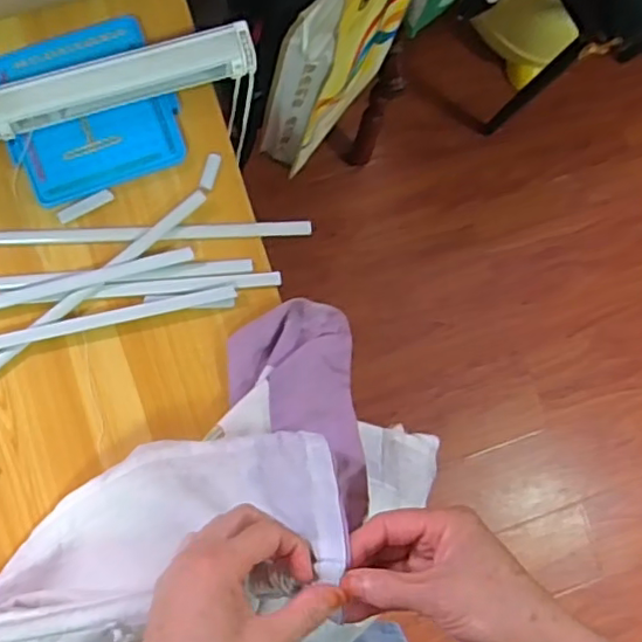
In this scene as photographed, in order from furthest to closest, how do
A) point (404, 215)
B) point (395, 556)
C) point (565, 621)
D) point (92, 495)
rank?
point (404, 215), point (92, 495), point (395, 556), point (565, 621)

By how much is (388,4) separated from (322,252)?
0.512 meters

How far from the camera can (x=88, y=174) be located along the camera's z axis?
62.0 cm

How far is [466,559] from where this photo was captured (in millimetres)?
384

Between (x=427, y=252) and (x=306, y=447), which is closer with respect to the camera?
(x=306, y=447)

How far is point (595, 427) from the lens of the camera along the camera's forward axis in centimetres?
153.4

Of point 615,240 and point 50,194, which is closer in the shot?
point 50,194

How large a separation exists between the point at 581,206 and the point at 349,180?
0.474 m

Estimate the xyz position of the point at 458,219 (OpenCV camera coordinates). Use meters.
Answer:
(0.266, -0.196, 1.445)

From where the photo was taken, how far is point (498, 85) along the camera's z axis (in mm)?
1502

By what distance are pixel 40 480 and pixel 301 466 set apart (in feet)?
0.811

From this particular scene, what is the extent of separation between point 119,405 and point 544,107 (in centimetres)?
120.3

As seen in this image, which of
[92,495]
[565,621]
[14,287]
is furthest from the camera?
[14,287]

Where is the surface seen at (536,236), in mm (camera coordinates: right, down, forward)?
(433, -164, 1510)

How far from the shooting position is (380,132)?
4.938ft

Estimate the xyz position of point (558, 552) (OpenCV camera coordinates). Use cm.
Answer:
(45.7, 46.1, 135.4)

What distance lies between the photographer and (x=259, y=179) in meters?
1.404

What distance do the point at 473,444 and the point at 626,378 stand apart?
379 mm

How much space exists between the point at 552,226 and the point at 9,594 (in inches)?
51.12

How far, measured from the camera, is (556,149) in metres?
1.488

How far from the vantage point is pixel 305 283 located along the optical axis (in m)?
1.352

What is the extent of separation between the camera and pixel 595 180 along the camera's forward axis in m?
1.500

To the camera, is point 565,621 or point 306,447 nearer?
point 565,621
